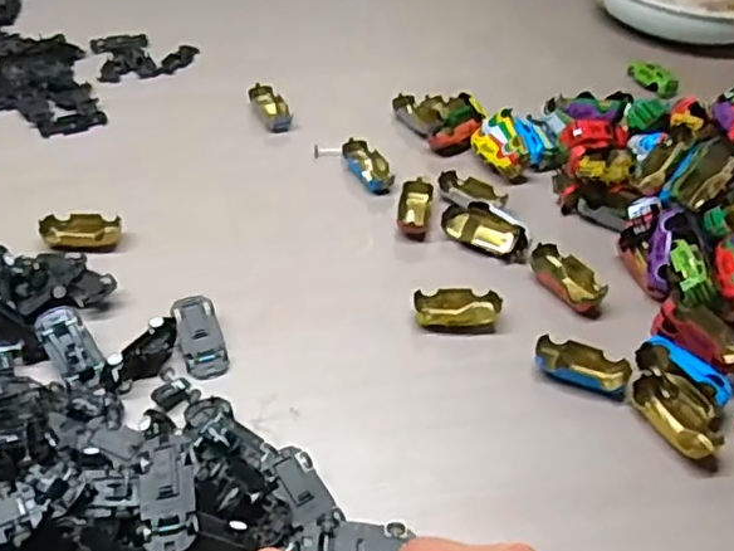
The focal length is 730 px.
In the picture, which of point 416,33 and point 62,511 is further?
point 416,33

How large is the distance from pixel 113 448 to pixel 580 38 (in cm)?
72.9

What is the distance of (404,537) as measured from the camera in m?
0.406

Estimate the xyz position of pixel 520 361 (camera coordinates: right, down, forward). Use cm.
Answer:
(10.8, 6.1, 51.5)

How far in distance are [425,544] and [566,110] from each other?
0.500m

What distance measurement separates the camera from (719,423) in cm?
49.2

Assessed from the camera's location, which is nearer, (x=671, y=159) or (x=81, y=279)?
(x=81, y=279)

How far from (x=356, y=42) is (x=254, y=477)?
593 millimetres

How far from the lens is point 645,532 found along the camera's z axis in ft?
1.442

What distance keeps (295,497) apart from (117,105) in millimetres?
493

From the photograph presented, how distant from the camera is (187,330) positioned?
1.662ft

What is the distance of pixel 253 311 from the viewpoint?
55.0cm

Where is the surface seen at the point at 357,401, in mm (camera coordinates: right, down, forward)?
(-6, 85, 487)

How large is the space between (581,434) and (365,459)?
0.478ft

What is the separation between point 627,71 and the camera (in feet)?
2.764

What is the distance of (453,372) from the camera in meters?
0.514

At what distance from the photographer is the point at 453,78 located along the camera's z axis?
2.712 feet

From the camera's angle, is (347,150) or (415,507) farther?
(347,150)

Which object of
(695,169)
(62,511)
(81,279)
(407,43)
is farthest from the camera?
(407,43)

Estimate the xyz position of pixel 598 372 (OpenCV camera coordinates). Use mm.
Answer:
(164, 70, 521)

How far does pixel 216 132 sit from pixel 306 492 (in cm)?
41.5

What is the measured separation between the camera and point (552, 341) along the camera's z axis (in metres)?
0.525

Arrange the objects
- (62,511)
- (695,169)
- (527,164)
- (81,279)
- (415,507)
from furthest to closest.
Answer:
(527,164), (695,169), (81,279), (415,507), (62,511)
